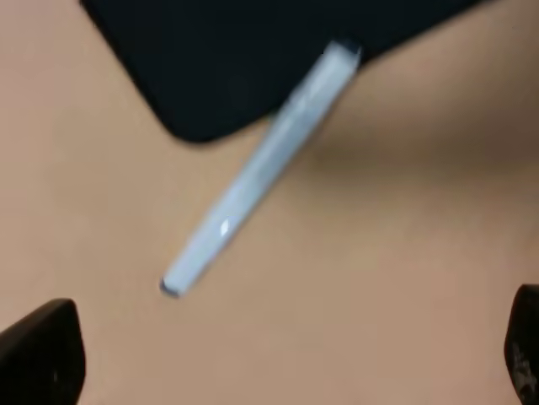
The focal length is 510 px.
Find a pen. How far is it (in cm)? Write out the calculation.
Location: (250, 180)
Endpoints: (168, 293), (354, 44)
Size in pixels = sqrt((354 - 168)**2 + (293 - 44)**2) = 311 px
Real size ~ 16.1 cm
Depth = focal length * real size / size in pixels = 510 * 16.1 / 311 = 26.4 cm
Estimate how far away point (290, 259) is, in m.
0.28
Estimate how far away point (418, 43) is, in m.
0.24
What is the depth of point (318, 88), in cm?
23.8
